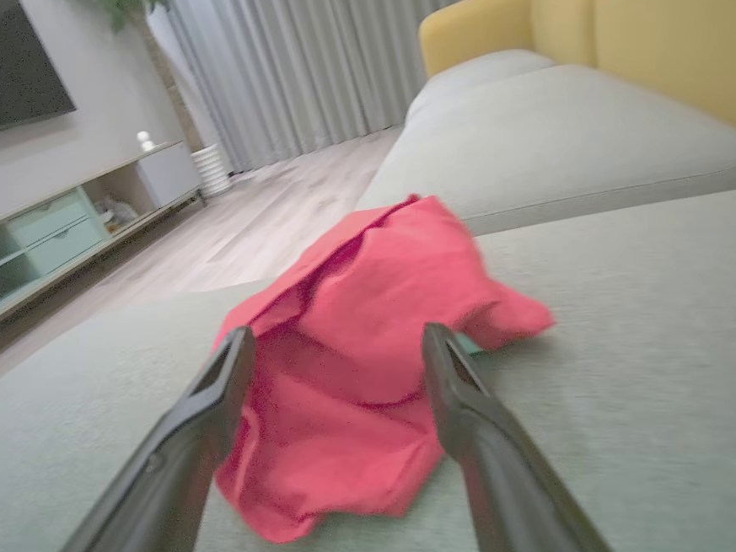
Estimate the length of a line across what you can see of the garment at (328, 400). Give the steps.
Real span ≈ 15.9 cm
Opposite edges: (228, 500), (477, 252)
Span in pixels = √((477 - 228)² + (500 - 252)²) = 351 px
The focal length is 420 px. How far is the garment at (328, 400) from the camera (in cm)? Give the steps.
Depth = focal length × real span / span in pixels = 420 × 15.9 / 351 = 19.0 cm
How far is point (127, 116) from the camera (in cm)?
288.0
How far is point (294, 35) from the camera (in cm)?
323.9
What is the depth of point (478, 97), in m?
1.095
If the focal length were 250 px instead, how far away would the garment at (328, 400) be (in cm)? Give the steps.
Depth = focal length × real span / span in pixels = 250 × 15.9 / 351 = 11.3 cm
